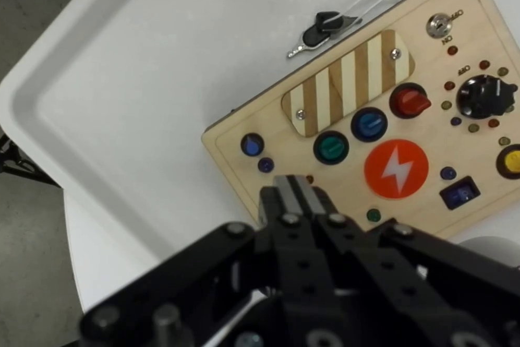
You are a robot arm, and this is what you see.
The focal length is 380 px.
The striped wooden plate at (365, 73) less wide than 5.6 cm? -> yes
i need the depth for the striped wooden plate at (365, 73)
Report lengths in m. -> roughly 0.236 m
